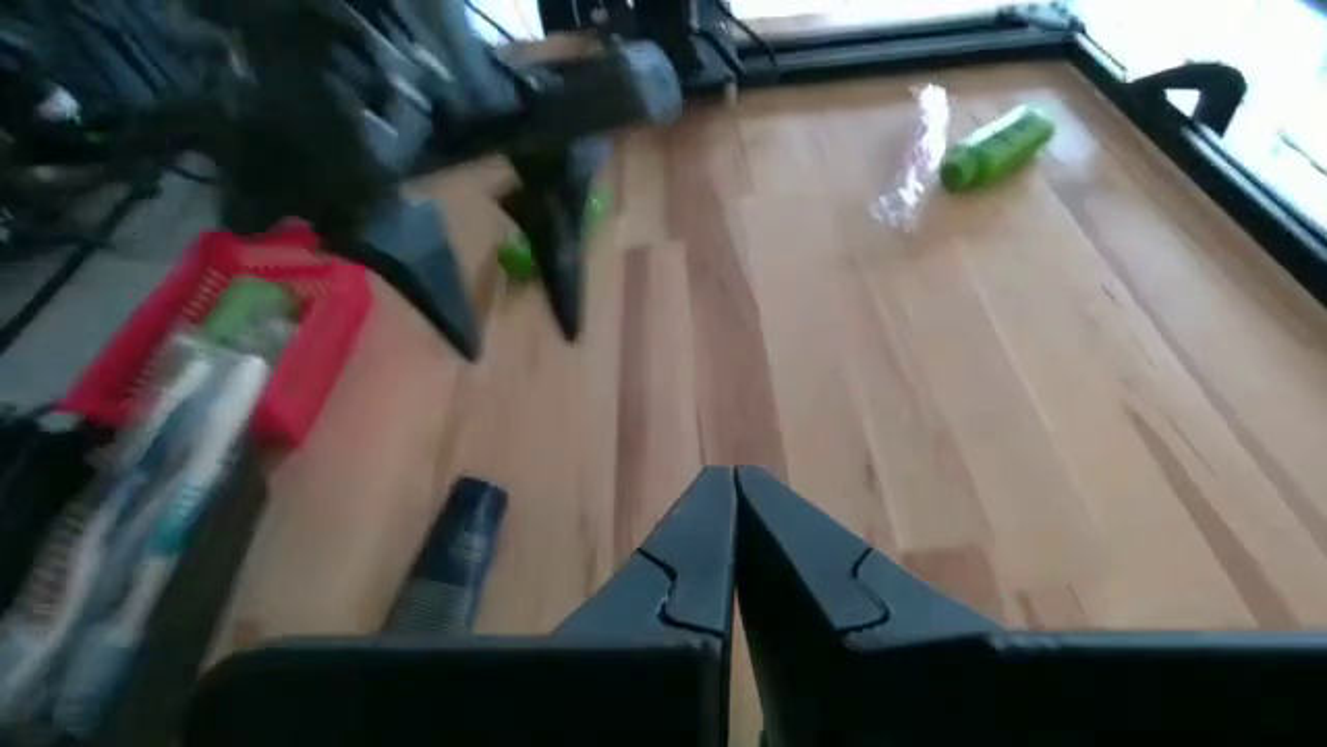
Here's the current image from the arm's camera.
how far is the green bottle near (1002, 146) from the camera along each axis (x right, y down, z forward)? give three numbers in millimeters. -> (235, -163, 482)
